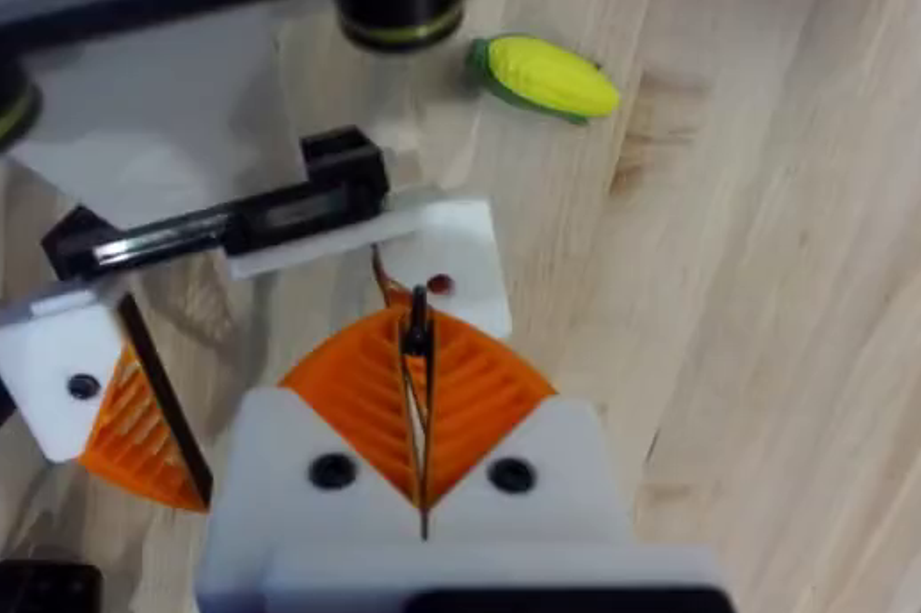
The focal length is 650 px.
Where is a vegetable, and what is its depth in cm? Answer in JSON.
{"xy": [548, 77], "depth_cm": 34.6}
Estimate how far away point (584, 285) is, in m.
0.423
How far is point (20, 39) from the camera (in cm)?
7.2
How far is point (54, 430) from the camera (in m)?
0.220
